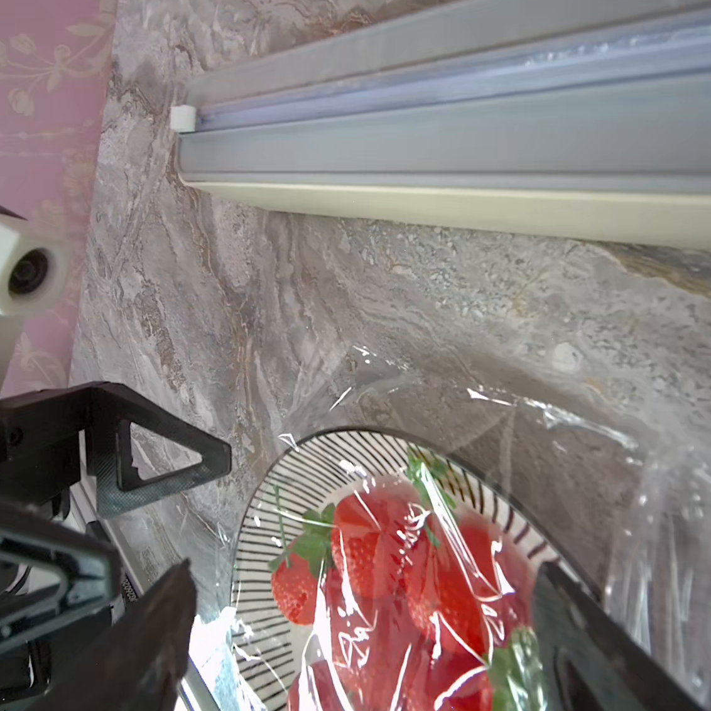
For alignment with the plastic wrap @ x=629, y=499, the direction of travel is right.
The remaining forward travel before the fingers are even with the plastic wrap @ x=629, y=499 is 1.8 inches.
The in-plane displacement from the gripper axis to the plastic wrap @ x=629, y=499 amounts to 3.6 inches right and 0.8 inches down.
